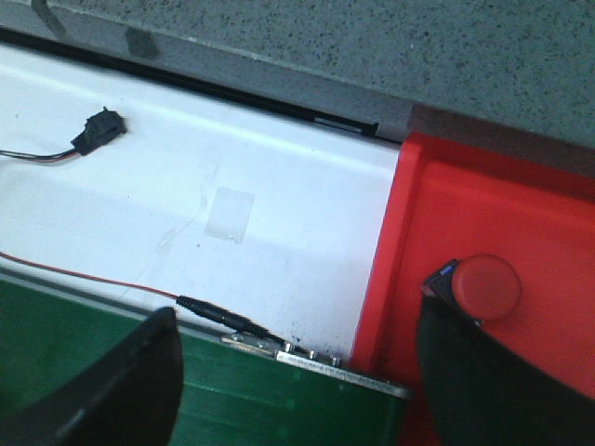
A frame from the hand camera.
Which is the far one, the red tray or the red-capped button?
red tray
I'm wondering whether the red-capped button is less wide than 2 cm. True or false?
false
